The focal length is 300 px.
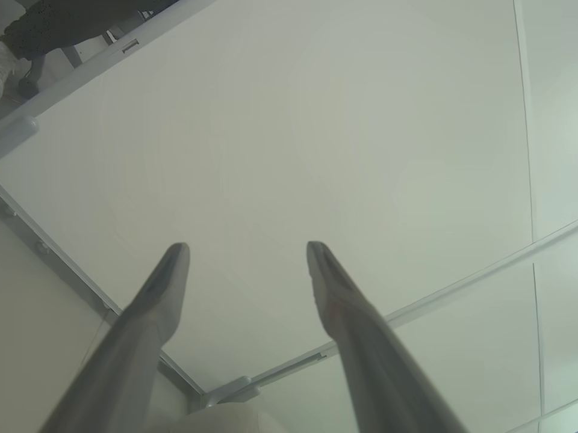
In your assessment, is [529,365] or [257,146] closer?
[257,146]

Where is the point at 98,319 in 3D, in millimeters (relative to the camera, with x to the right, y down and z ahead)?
(-541, 293, 763)

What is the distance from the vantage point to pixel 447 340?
41.59 inches

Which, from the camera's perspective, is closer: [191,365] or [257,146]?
[257,146]

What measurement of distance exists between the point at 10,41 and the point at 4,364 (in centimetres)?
83.9

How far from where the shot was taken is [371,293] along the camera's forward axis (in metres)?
0.925

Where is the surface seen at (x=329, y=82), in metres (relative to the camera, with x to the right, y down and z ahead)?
(0.083, -0.283, 0.646)

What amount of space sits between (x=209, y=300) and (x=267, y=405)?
54.5 centimetres

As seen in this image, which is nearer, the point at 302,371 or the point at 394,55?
the point at 394,55

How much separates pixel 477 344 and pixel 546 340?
29.7 cm

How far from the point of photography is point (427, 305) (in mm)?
987

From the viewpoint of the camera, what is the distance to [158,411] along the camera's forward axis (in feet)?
2.626

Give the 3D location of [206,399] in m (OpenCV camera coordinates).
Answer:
(-0.285, 0.644, 0.969)

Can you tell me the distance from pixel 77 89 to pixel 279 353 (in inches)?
35.91

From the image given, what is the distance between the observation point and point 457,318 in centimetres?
101.8

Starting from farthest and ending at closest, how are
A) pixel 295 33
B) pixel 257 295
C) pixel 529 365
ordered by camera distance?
pixel 529 365
pixel 257 295
pixel 295 33

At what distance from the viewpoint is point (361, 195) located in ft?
2.546

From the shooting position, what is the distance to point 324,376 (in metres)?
1.053

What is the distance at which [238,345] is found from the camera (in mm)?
906

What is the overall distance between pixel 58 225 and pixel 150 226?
0.217 m

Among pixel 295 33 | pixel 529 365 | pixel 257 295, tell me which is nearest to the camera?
pixel 295 33

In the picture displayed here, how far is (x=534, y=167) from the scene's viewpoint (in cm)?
82.7

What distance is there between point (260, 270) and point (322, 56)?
0.530 meters
